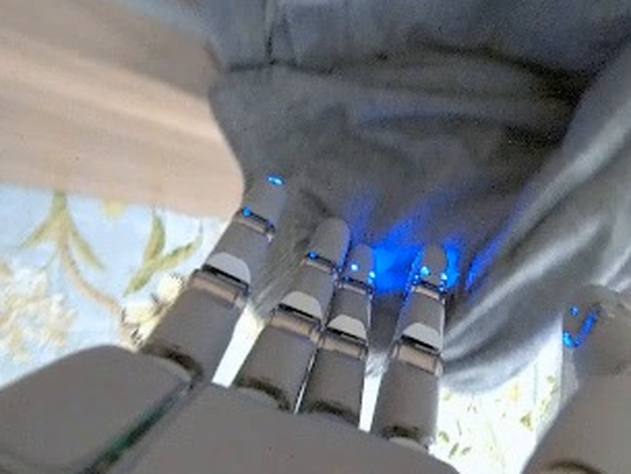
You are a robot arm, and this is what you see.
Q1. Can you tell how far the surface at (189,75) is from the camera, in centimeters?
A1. The surface at (189,75) sits 26.4 centimeters from the camera.

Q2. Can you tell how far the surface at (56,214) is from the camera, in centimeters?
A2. The surface at (56,214) sits 42.5 centimeters from the camera.

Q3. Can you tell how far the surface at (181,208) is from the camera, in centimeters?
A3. The surface at (181,208) sits 47.5 centimeters from the camera.

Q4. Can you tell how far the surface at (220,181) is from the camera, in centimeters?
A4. The surface at (220,181) sits 41.3 centimeters from the camera.

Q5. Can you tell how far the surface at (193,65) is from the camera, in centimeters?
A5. The surface at (193,65) sits 25.5 centimeters from the camera.

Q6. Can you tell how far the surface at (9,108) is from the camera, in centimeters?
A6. The surface at (9,108) sits 29.4 centimeters from the camera.

